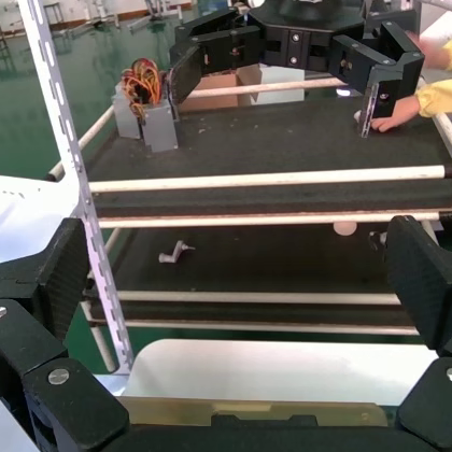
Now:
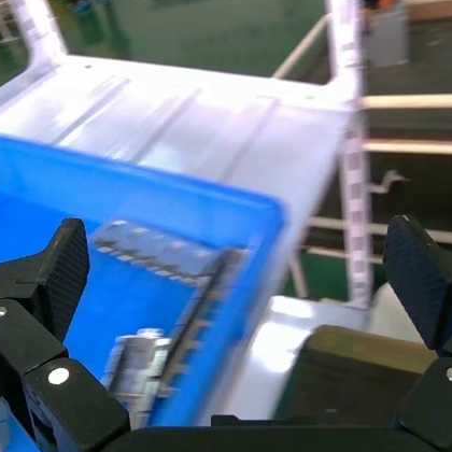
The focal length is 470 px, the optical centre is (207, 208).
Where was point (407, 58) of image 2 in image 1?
[177, 144]
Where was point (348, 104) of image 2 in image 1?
[77, 198]
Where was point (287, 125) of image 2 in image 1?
[24, 218]
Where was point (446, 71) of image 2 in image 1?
[206, 156]
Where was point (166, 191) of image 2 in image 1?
out of view
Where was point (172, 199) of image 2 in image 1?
out of view
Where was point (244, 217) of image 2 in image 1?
out of view
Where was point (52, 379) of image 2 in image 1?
on the gripper
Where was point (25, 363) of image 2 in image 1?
on the gripper
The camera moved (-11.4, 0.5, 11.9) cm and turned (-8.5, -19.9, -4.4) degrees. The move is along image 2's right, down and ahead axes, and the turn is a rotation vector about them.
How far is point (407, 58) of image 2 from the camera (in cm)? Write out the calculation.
Match in image 1: (177, 144)
Lens distortion: small
Without the rotation = (177, 144) rotated by (8.5, 19.9, 4.4) degrees = (354, 70)
Parallax in x = 354 - 407 = -53 px
Pixels from centre = 354 - 207 = 147 px
Depth = (focal length * move right - pixels from centre * move ahead) / parallax = (470 * (-11.4) - 147 * 11.9) / (-53) = (-5358 - 1749.3) / (-53) = -7107.3 / (-53) = 134.1 cm
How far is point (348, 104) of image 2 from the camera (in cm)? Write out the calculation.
Match in image 1: (77, 198)
Lens distortion: small
Without the rotation = (77, 198) rotated by (8.5, 19.9, 4.4) degrees = (247, 125)
Parallax in x = 247 - 348 = -101 px
Pixels from centre = 247 - 207 = 40 px
Depth = (focal length * move right - pixels from centre * move ahead) / parallax = (470 * (-11.4) - 40 * 11.9) / (-101) = (-5358 - 476) / (-101) = -5834 / (-101) = 57.8 cm
